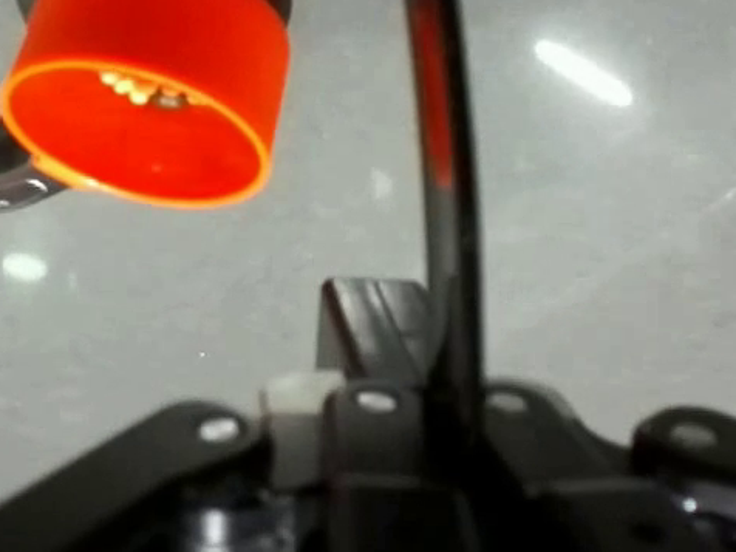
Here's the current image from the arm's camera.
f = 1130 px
(1) ok so pixel <478, 438> and pixel <101, 88>, which one is further away from the camera in this shot
a) pixel <478, 438>
b) pixel <101, 88>
Solution: b
(2) ok so pixel <515, 415> and pixel <85, 306>, which one is further away from the camera in this shot
a) pixel <85, 306>
b) pixel <515, 415>
Solution: a
(3) ok so pixel <716, 435> and pixel <636, 224>, which one is further away from the camera in this shot
a) pixel <716, 435>
b) pixel <636, 224>
Solution: b
(4) How far does the camera sit from pixel <279, 401>?
a) 54 millimetres
b) 139 millimetres
c) 223 millimetres
d) 87 millimetres
Solution: b
(5) Please determine how far apart pixel <716, 435> and pixel <101, 88> are.
a) 465 millimetres
b) 296 millimetres
c) 189 millimetres
d) 728 millimetres
Solution: c
